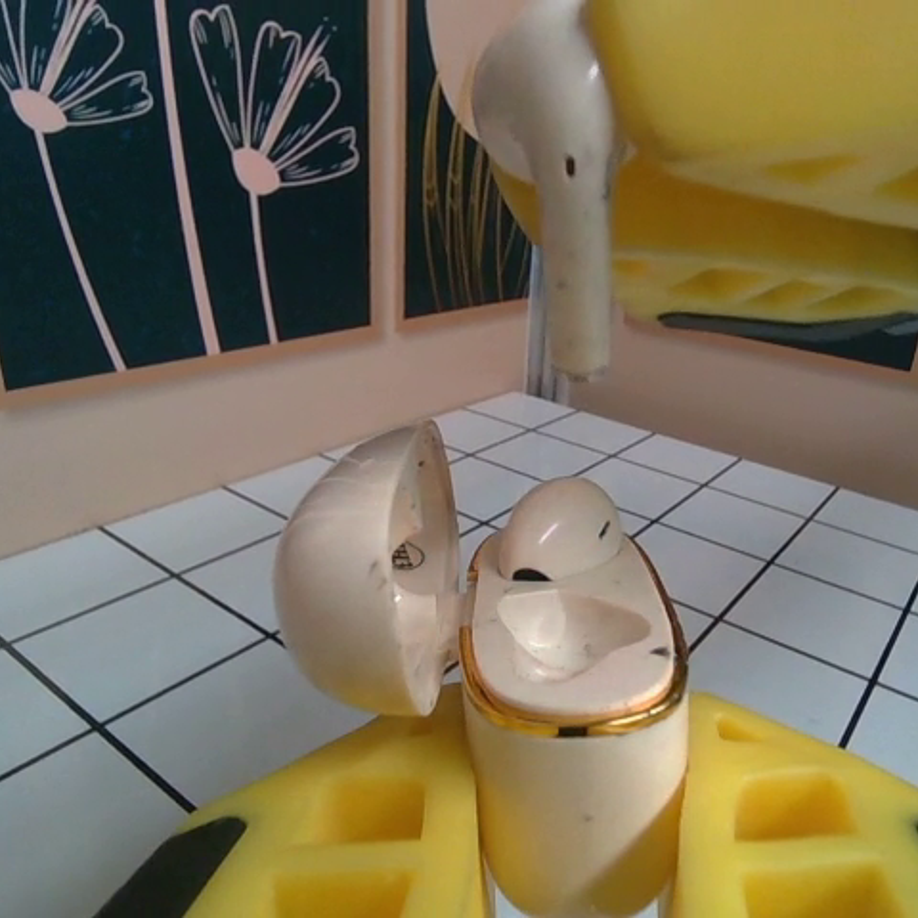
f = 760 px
> If sunlight bounced off a mirror at the lid and landed on the earbud at (565,530), which way in the frame would the reflected light travel, right or left?
right
> Spin the picture half a turn in its own plane. Which side of the earbud at (565,530) is the lid on then, left or right?
right
